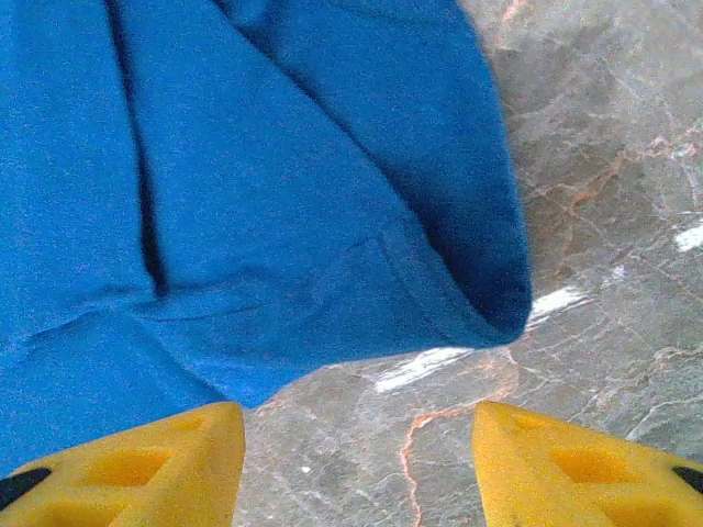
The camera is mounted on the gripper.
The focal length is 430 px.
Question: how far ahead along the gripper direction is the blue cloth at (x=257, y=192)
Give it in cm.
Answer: 7.5 cm.

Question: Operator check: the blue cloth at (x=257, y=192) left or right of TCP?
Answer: Left.

